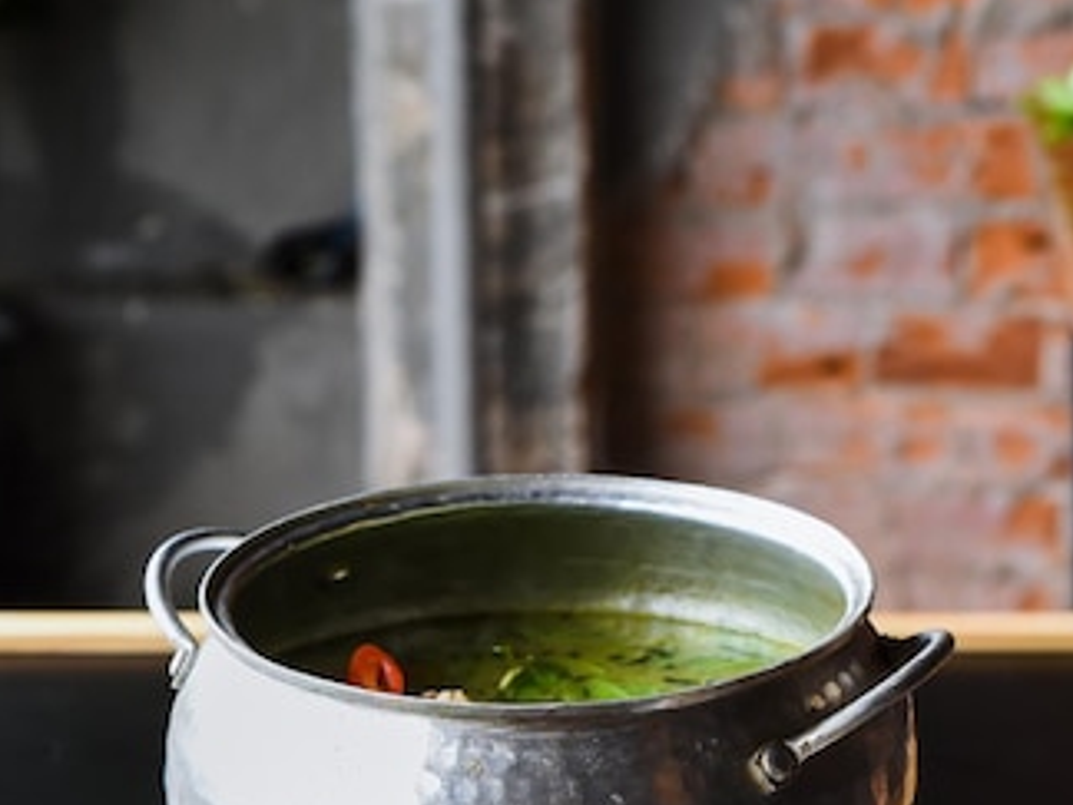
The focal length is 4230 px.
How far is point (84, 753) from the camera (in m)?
1.546
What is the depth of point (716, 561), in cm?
128.8
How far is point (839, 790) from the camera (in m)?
1.168
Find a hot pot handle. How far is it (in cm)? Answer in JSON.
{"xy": [856, 707], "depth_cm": 114.1}
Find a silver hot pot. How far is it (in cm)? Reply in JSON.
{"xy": [531, 780], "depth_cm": 112.3}
